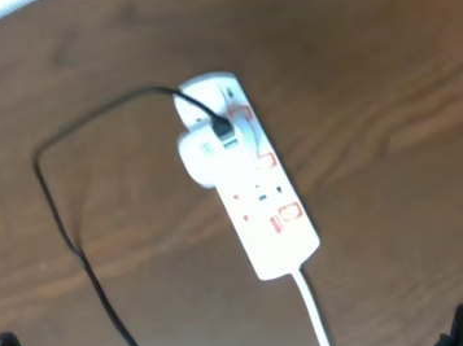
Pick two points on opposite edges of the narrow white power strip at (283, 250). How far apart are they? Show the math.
Physical size ≈ 6.5 cm
Edge pixels: (253, 266), (315, 234)
Size in the image = √((315 − 253)² + (266 − 234)²) = 70 px
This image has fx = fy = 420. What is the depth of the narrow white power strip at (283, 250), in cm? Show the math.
Depth = focal length × physical size / size in the image = 420 × 6.5 / 70 = 39.0 cm
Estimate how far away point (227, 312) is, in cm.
40.7
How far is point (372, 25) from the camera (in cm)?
44.1
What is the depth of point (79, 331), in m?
0.424
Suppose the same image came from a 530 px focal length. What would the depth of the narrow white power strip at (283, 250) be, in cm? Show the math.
Depth = focal length × physical size / size in the image = 530 × 6.5 / 70 = 49.2 cm
